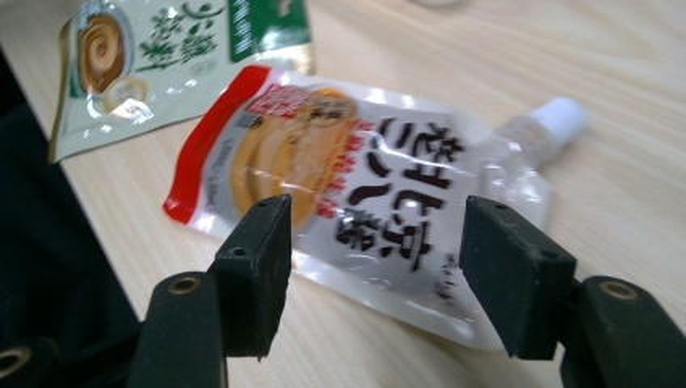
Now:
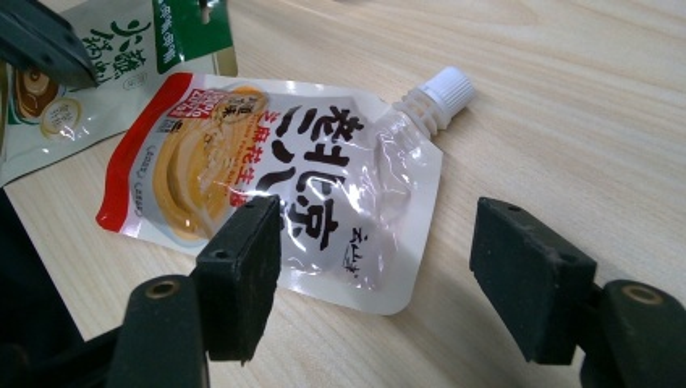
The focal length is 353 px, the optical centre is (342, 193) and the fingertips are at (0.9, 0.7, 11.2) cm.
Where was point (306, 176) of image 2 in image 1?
[403, 194]
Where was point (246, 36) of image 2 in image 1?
[327, 34]
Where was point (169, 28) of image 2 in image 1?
[244, 16]
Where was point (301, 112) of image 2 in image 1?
[396, 125]
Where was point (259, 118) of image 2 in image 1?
[351, 126]
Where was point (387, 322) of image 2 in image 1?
[480, 357]
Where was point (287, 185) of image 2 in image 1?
[381, 200]
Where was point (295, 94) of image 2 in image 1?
[386, 104]
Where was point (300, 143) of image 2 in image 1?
[398, 158]
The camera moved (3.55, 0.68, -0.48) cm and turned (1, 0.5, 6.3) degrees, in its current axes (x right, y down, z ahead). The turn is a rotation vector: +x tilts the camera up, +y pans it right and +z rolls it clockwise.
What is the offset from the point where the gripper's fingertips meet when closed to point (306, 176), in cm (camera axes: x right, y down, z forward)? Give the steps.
Same point in image 1: (403, 194)
Lens distortion: small
Corrected for the turn = (403, 194) rotated by (-1, -0.5, -6.3) degrees = (400, 194)
Parallax in x = 400 − 306 = 94 px
Pixels from centre = 400 − 342 = 58 px
Depth = (focal length × move right − pixels from centre × move ahead) / parallax = (353 × 3.55 − 58 × (-0.48)) / 94 = (1253.15 − (-27.84)) / 94 = 1280.99 / 94 = 13.6 cm
Right of the camera = (x − centre x) × depth / focal length = (306 − 342) × 13.6 / 353 = -1.4 cm
Down from the camera = (y − centre y) × depth / focal length = (176 − 193) × 13.6 / 353 = -0.7 cm
Offset = (right, down, depth) − fingertips = (-1.4, -0.7, 13.6) − (0.9, 0.7, 11.2) = (-2.3, -1.4, 2.4) cm
Between the fingers? no
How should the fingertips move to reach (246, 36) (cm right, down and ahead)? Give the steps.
Same point in image 1: (327, 34)
Lens distortion: small
Corrected for the turn = (327, 34) rotated by (-1, -0.5, -6.3) degrees = (307, 44)
Parallax in x = 307 − 246 = 61 px
Pixels from centre = 307 − 342 = -35 px
Depth = (focal length × move right − pixels from centre × move ahead) / parallax = (353 × 3.55 − (-35) × (-0.48)) / 61 = (1253.15 − 16.8) / 61 = 1236.35 / 61 = 20.3 cm
Right of the camera = (x − centre x) × depth / focal length = (246 − 342) × 20.3 / 353 = -5.5 cm
Down from the camera = (y − centre y) × depth / focal length = (36 − 193) × 20.3 / 353 = -9.0 cm
Offset = (right, down, depth) − fingertips = (-5.5, -9.0, 20.3) − (0.9, 0.7, 11.2) = (-6.4, -9.7, 9.1) cm
Between the fingers? no
